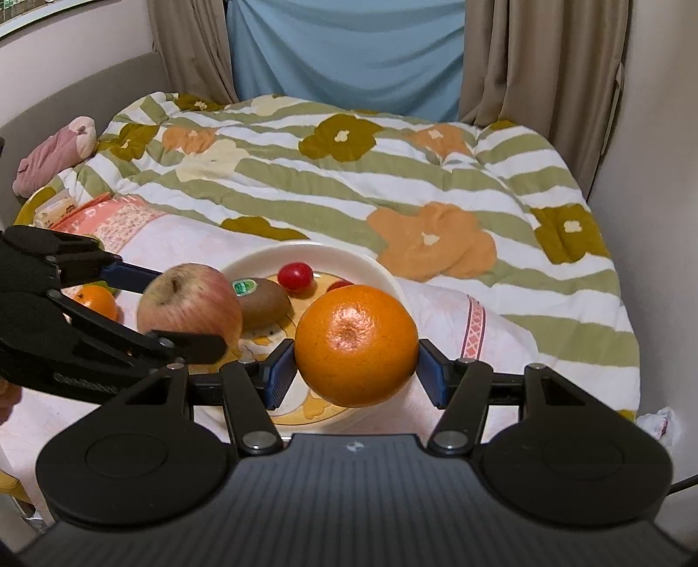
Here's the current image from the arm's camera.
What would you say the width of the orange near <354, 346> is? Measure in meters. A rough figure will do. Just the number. 0.05
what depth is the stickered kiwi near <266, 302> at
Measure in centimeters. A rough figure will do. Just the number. 27
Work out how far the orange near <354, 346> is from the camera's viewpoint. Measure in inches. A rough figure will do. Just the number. 5
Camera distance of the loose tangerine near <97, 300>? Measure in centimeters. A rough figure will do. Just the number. 26
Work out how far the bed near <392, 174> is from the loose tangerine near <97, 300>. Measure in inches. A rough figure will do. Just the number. 27
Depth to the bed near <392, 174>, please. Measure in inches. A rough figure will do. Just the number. 31
